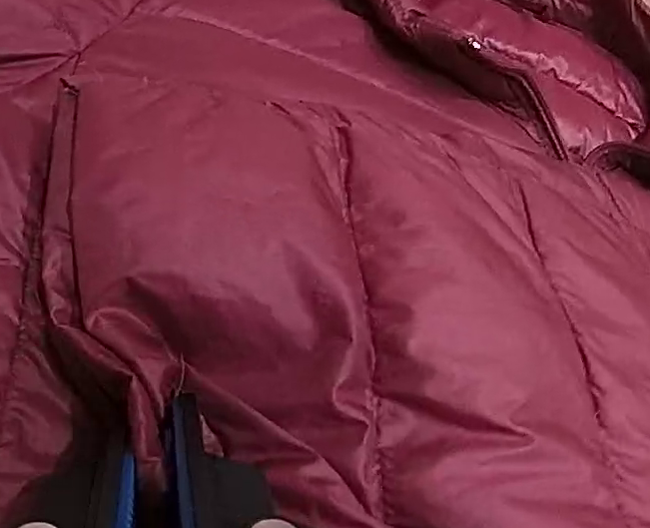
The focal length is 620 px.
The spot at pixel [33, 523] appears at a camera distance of 6.9 cm.
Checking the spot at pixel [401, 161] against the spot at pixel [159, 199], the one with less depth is the spot at pixel [159, 199].
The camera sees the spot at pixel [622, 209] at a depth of 22.5 cm.
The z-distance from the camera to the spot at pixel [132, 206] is 11.9 cm.
